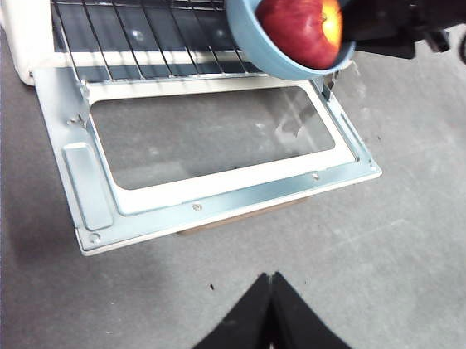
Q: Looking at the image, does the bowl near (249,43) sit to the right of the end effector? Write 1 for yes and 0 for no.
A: 0
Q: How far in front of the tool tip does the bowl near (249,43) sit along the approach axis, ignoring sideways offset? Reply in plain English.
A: For the fingertips to be even with the bowl near (249,43), the arm must advance 244 mm.
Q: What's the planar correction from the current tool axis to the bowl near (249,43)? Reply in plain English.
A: To center the bowl near (249,43) on the tool axis, the gripper moves 20 mm to the left and 77 mm up.
